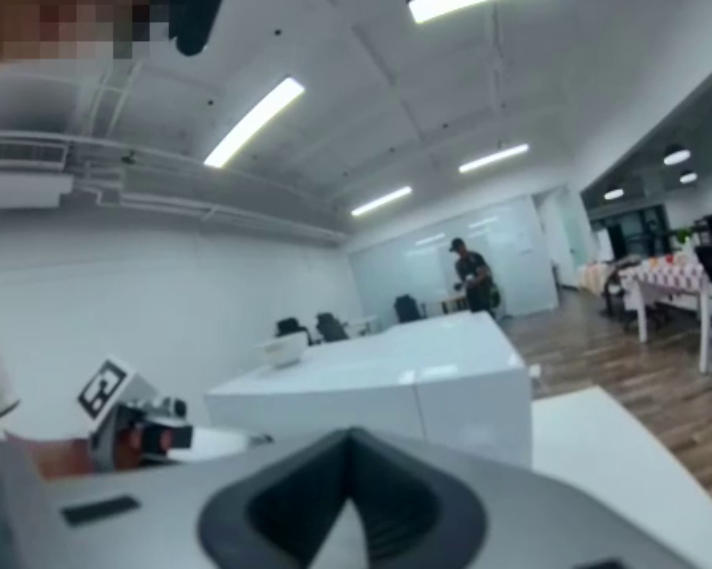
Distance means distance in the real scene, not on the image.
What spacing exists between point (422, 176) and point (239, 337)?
4.83 metres

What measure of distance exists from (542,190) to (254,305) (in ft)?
18.80

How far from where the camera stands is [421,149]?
419.6 centimetres

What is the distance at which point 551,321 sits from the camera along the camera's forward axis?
3319 millimetres

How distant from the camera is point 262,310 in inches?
144.06

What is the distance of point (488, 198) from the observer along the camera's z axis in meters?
4.49

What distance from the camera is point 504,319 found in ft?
14.52

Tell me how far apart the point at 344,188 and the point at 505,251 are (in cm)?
351.1

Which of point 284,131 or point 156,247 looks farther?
point 284,131

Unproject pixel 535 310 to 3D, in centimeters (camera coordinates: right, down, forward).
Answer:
(358.7, 42.8, 413.4)

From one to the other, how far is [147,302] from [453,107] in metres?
5.24

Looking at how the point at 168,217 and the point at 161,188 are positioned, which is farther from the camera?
the point at 168,217

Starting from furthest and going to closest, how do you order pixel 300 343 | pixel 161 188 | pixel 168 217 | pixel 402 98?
pixel 402 98
pixel 168 217
pixel 161 188
pixel 300 343

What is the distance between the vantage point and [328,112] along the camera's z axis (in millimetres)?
3125

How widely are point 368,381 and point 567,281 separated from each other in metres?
5.72

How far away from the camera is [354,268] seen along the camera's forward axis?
5.92 metres

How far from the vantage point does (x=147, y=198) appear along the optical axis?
2.07 m

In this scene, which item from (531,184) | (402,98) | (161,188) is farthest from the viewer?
(531,184)

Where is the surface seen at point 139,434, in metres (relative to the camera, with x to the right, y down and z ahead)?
(-0.173, 0.114, 0.127)

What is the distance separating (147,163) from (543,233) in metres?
6.49

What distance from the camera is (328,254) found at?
5.62 m

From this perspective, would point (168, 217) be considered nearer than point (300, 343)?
No

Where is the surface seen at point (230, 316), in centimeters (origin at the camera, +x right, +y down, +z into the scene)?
(-180.8, 43.0, 317.2)
